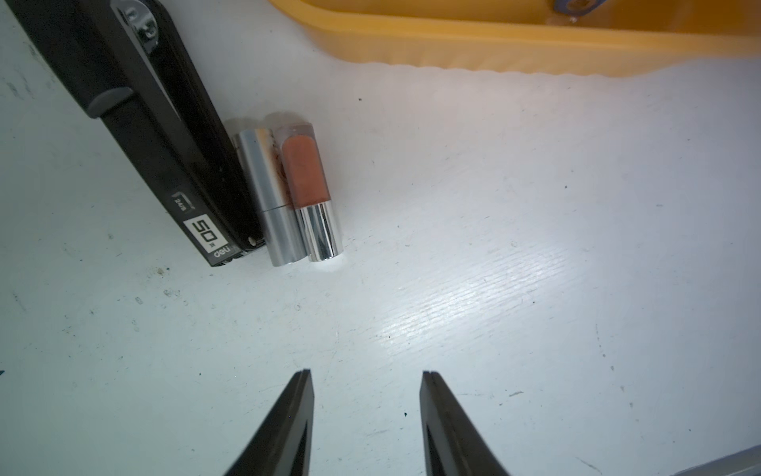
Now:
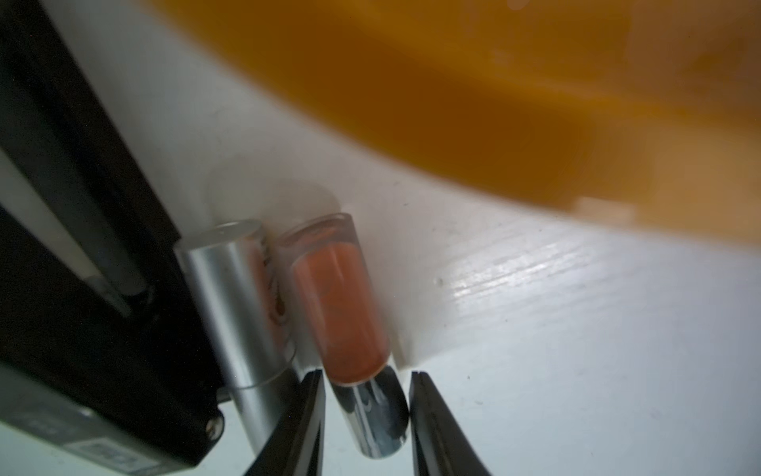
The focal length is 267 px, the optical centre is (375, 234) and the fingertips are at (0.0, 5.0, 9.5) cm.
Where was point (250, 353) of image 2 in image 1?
[267, 190]
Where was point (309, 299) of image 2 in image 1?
[289, 159]
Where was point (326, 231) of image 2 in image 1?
[302, 128]
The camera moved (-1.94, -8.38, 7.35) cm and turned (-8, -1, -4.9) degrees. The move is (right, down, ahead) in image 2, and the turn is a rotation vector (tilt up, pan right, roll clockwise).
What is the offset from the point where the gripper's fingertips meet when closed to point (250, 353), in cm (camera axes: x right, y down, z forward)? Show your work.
Same point in image 1: (267, 190)
Lens distortion: small
Without the rotation = (267, 190) rotated by (8, 1, 4.9) degrees = (274, 142)
Shift in y = 142 − 353 = -211 px
Pixels from centre = 142 − 234 = -92 px
Depth = (focal length × move down − pixels from centre × move ahead) ÷ shift = (267 × (-8.38) − (-92) × 7.35) ÷ (-211) = (-2237.46 − (-676.2)) ÷ (-211) = -1561.26 ÷ (-211) = 7.4 cm
Right of the camera ≈ -3.5 cm
Down from the camera ≈ 3.1 cm
Offset = (right, down, depth) − fingertips = (-3.5, 3.1, 7.4) − (0.0, 5.0, 9.5) = (-3.5, -1.9, -2.1) cm
Between the fingers? no
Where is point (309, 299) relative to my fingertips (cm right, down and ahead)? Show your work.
Same point in image 1: (289, 159)
Lens distortion: small
Without the rotation = (289, 159) rotated by (8, 1, 4.9) degrees = (298, 110)
Shift in y = 110 − 299 = -189 px
Pixels from centre = 110 − 234 = -124 px
Depth = (focal length × move down − pixels from centre × move ahead) ÷ shift = (267 × (-8.38) − (-124) × 7.35) ÷ (-189) = (-2237.46 − (-911.4)) ÷ (-189) = -1326.06 ÷ (-189) = 7.0 cm
Right of the camera = (x − centre x) × depth ÷ focal length = (309 − 375) × 7.0 ÷ 267 = -1.7 cm
Down from the camera = (y − centre y) × depth ÷ focal length = (299 − 234) × 7.0 ÷ 267 = 1.7 cm
Offset = (right, down, depth) − fingertips = (-1.7, 1.7, 7.0) − (0.0, 5.0, 9.5) = (-1.7, -3.3, -2.5) cm
Between the fingers? no
